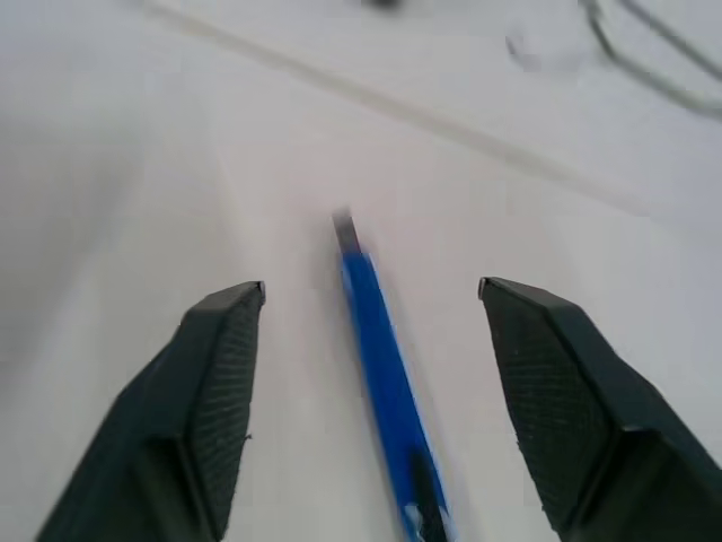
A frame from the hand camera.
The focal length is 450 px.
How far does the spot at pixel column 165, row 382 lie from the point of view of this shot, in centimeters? ~6.4 cm
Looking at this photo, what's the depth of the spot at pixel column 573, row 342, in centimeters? ~6.9 cm
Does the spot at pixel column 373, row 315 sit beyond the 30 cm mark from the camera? no
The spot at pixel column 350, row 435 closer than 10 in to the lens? yes
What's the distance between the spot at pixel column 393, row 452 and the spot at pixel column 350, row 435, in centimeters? ~1.9 cm
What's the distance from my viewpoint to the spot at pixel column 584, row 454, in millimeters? ~64 mm
